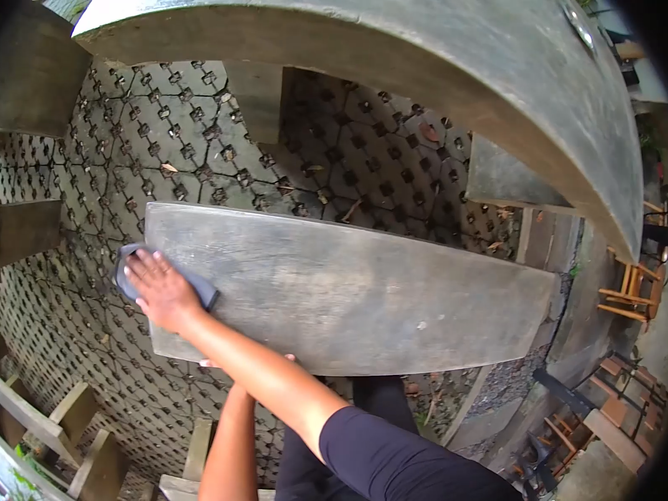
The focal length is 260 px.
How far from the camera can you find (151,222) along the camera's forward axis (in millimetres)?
353

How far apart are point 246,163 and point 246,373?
72.9 centimetres

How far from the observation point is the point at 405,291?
48.7cm

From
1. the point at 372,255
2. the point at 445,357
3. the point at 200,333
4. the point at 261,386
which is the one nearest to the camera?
the point at 261,386

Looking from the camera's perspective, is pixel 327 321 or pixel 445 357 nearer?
pixel 327 321

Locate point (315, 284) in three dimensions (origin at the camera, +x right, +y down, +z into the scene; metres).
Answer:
(-0.033, 0.059, 0.442)

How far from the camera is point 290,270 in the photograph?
16.92 inches

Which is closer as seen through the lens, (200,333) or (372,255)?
(200,333)

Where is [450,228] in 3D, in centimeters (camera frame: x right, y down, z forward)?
(50.6, -9.7, 102.8)

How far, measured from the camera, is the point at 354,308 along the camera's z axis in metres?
0.472

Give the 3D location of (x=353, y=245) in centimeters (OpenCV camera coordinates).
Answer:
(3.4, -0.9, 43.8)

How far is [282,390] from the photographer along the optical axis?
27.8cm

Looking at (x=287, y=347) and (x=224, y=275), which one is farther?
(x=287, y=347)

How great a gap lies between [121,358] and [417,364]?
1.231 m

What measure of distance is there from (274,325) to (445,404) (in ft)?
4.759

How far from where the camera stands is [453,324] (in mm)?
536

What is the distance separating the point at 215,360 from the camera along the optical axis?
1.034ft

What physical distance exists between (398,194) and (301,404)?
83.5 cm

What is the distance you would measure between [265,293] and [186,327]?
0.487 ft

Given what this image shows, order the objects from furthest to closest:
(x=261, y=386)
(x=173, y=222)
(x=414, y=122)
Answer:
(x=414, y=122)
(x=173, y=222)
(x=261, y=386)

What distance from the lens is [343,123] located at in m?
0.871

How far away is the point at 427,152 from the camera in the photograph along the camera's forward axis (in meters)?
0.941

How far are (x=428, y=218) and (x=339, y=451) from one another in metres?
0.945
